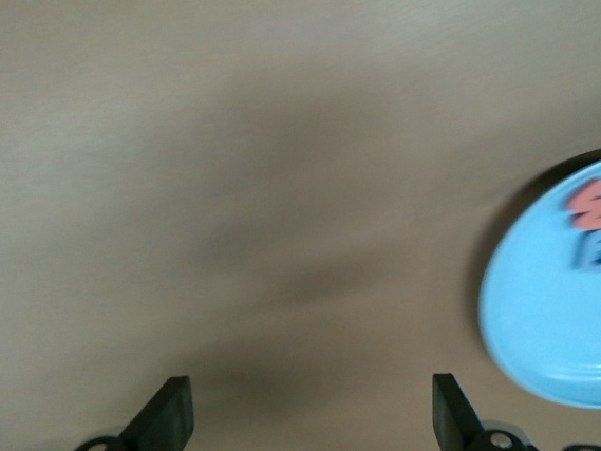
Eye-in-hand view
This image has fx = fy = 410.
### How far off is the red letter seen at x=592, y=203 from the fingertips in each gripper direction?
Options: 17.0 centimeters left; 6.7 centimeters up; 9.8 centimeters forward | 17.0 centimeters right; 6.7 centimeters down; 9.8 centimeters forward | 17.0 centimeters left; 6.7 centimeters down; 9.8 centimeters forward | 17.0 centimeters right; 6.7 centimeters up; 9.8 centimeters forward
17.0 centimeters right; 6.7 centimeters up; 9.8 centimeters forward

### How far does the arm still need to advance before the fingertips are even with the mid-blue plate seen at x=592, y=325?
Options: 77.9 centimeters | 42.9 centimeters | 13.0 centimeters | 23.6 centimeters
13.0 centimeters

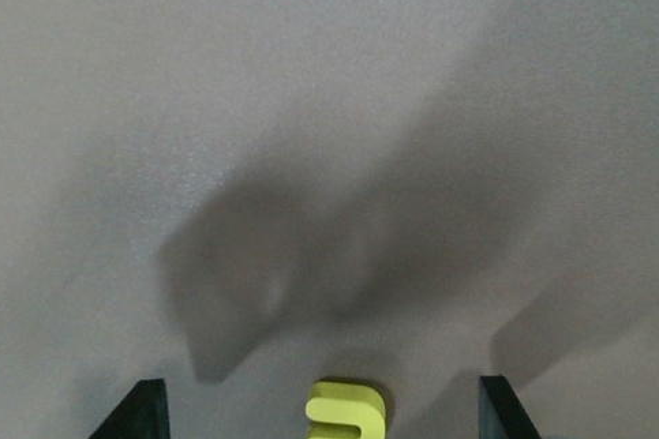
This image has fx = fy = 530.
### How far off is the yellow foam letter from the fingertips in each gripper direction (cm)?
0.7 centimeters right; 0.7 centimeters down; 0.9 centimeters back

